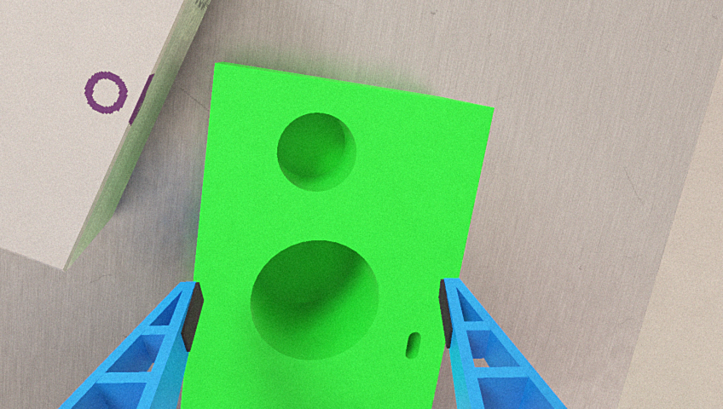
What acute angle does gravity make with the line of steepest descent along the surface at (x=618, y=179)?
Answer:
90 degrees
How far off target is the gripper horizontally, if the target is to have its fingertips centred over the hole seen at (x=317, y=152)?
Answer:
32mm
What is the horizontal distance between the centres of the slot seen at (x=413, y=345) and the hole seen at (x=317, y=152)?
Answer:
72mm
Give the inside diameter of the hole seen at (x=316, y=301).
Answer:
40mm
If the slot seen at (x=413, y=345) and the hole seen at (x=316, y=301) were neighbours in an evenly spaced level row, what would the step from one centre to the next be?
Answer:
37mm
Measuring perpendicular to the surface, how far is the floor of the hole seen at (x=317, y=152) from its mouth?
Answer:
21mm
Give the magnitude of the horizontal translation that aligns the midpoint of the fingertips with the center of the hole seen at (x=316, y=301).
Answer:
15mm
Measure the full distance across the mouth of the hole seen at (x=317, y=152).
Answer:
23mm
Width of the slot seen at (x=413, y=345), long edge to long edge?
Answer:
4mm
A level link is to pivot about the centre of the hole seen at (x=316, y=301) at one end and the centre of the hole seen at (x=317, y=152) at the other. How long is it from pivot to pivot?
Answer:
47mm
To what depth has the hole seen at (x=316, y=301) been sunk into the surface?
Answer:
45mm
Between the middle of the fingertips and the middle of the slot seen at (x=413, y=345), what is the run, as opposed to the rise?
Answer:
47mm
